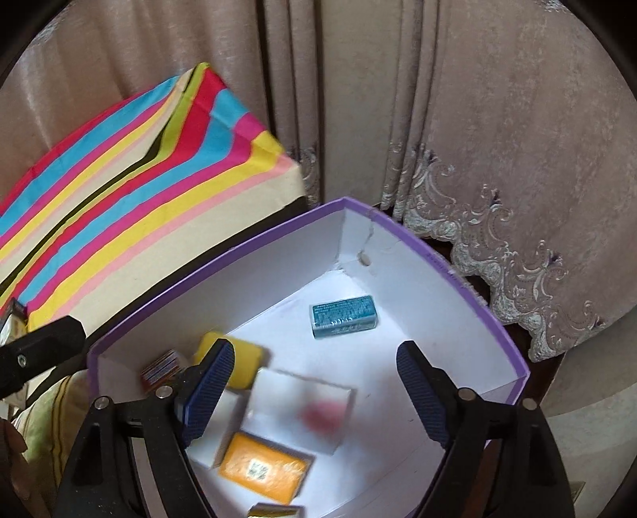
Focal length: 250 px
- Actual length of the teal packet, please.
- about 7.0 cm
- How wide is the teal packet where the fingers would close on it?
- about 3.7 cm
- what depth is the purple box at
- about 15.6 cm
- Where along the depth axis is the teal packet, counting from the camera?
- about 25.5 cm
